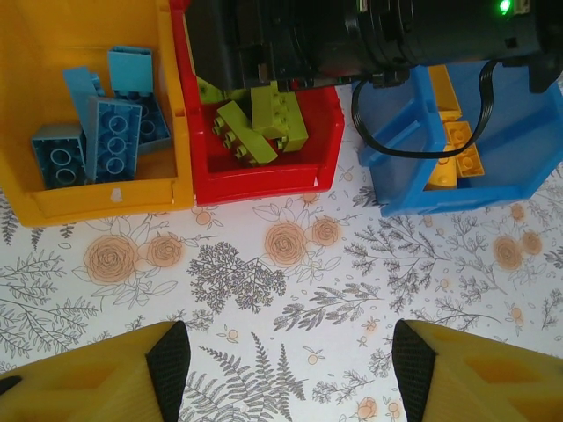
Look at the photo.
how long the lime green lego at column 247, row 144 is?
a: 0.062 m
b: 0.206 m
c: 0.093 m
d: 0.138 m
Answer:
a: 0.062 m
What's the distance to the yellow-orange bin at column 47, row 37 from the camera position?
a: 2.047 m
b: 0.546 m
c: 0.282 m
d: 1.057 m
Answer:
c: 0.282 m
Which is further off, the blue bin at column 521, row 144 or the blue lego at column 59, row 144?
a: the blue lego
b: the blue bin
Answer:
b: the blue bin
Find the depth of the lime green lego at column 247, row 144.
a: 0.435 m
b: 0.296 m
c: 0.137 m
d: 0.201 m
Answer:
b: 0.296 m
